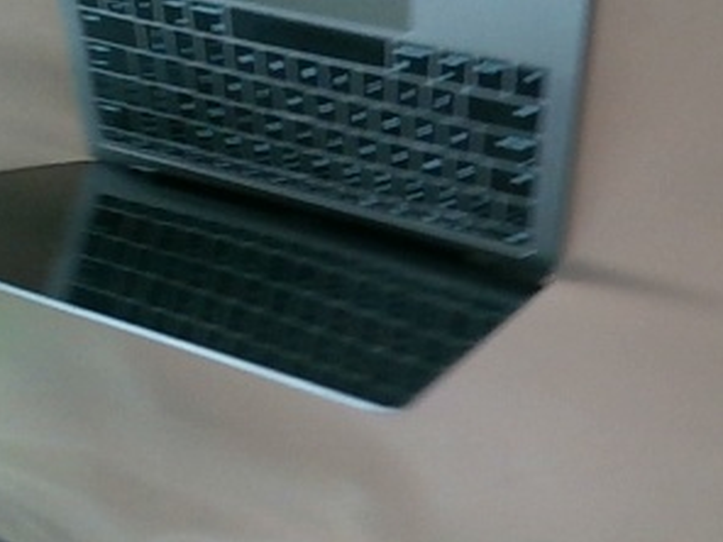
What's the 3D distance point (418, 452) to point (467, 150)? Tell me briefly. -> That's roughly 23.7cm.
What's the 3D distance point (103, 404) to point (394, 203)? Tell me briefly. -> That's roughly 35.2cm.
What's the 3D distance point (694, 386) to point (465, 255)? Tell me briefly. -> That's roughly 14.5cm.
